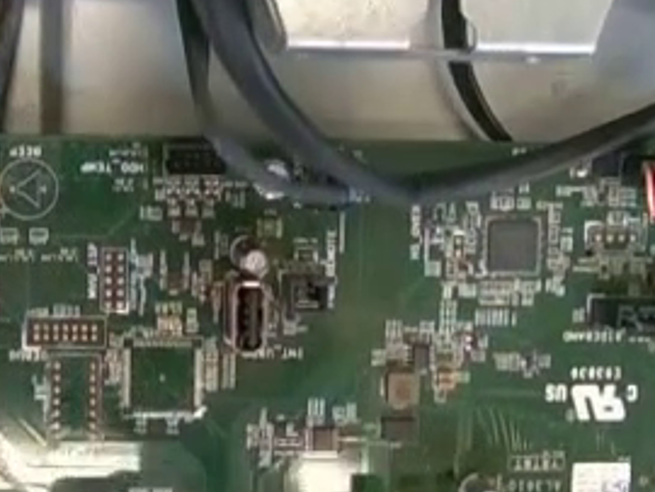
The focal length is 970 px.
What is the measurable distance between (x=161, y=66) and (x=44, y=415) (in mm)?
79

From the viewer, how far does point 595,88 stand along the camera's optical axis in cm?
22.8

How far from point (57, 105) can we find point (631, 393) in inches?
5.50

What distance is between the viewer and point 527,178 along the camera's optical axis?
20.3 cm

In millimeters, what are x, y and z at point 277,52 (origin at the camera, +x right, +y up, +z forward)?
(-7, 25, 124)

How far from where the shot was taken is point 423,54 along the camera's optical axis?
0.12 m

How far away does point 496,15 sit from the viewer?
123mm

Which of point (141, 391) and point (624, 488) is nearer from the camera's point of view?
point (141, 391)

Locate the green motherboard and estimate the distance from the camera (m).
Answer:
[117,449], 0.199 m

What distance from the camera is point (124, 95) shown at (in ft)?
0.68

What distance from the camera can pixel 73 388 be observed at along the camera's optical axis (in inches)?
7.74

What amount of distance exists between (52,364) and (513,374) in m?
0.10

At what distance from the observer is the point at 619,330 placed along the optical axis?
22.0 cm

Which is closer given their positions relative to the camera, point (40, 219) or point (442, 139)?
point (40, 219)

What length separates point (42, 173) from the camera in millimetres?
191

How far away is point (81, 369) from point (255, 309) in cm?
4.0

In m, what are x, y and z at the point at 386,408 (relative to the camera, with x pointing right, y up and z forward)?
(0.012, -0.035, 0.211)
